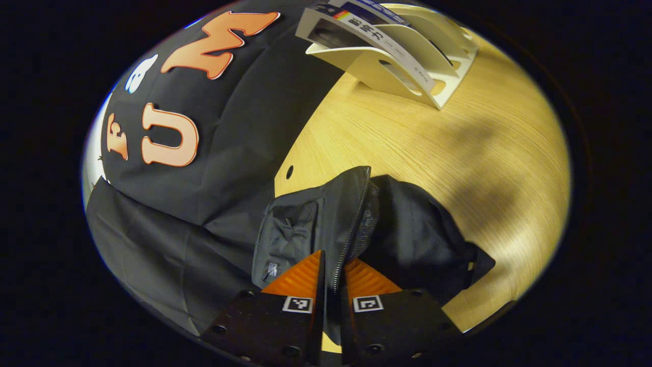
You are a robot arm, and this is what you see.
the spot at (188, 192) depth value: 62.5 cm.
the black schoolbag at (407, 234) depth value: 16.0 cm.
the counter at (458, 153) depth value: 16.5 cm.
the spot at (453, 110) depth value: 17.2 cm.
